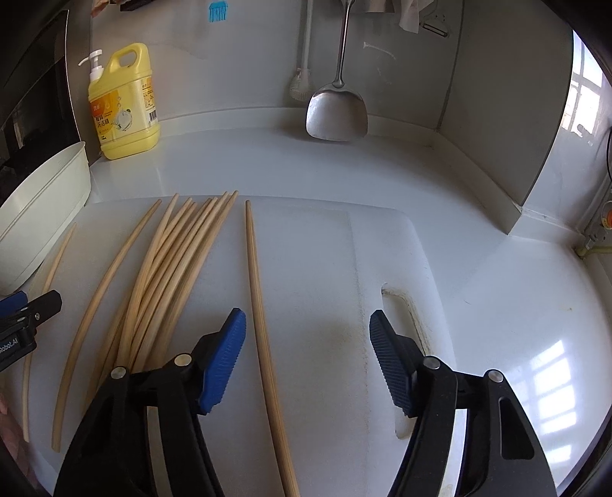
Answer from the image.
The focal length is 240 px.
> Which one is closer to the lens, the surface at <284, 425> or the surface at <137, 124>, in this image?
surface at <284, 425>
> Tell me how far into the scene the surface at <181, 267> sits, measured from the camera. Report lengths in inches.
5.4
> What distance separates the surface at <276, 113> from the surface at <388, 332> (inches)?
15.9
> Give the depth of the surface at <344, 419> relative to the camera. Report lengths in inches.
3.7
> The surface at <181, 267> is how far from the surface at <137, 124> (inches)?
13.8
